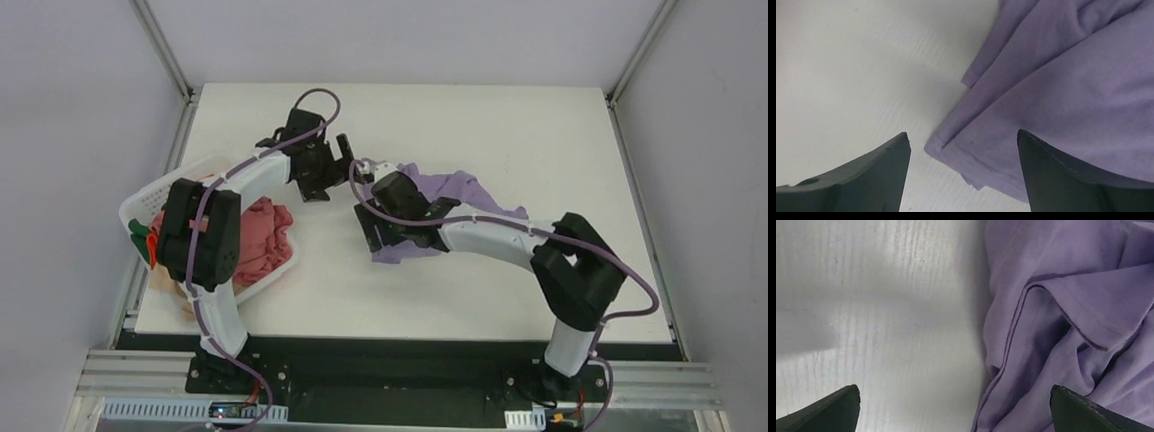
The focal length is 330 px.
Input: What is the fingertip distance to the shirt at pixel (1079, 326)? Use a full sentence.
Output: The shirt at pixel (1079, 326) sits 8.5 cm from the gripper's fingertips.
